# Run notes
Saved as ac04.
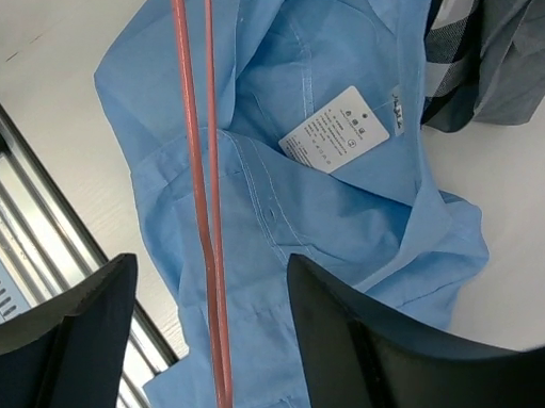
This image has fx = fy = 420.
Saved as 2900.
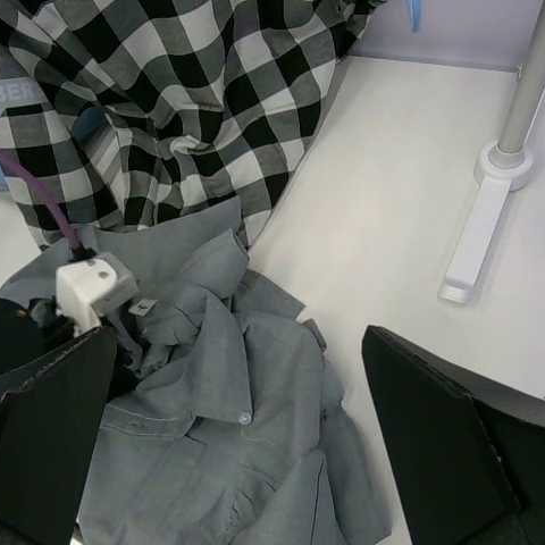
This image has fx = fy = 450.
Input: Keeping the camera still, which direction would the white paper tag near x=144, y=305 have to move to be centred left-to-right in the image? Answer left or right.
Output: right
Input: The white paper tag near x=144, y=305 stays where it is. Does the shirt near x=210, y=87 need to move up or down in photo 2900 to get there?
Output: down
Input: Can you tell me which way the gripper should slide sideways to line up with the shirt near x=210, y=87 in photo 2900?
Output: left
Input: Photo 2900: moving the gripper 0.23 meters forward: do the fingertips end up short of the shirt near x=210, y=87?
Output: Yes
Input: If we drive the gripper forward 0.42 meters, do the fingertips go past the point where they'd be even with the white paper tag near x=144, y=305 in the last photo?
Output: Yes
